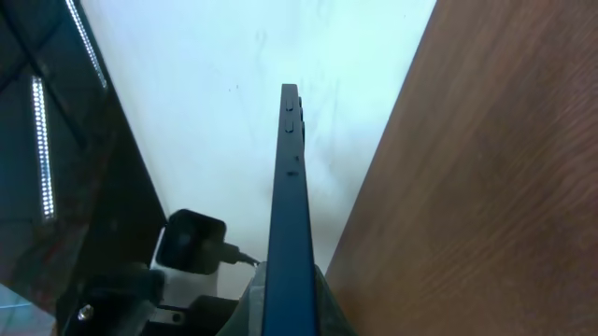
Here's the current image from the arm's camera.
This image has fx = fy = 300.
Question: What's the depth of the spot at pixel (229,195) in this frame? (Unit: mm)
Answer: 563 mm.

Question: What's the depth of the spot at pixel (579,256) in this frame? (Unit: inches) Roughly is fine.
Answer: 8 in.

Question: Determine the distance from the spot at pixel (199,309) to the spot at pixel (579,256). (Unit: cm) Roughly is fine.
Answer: 27 cm.

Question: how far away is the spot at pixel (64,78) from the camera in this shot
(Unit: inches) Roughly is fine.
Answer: 82 in.

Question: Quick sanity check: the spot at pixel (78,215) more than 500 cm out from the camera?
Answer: No.

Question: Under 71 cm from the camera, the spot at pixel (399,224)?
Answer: Yes.

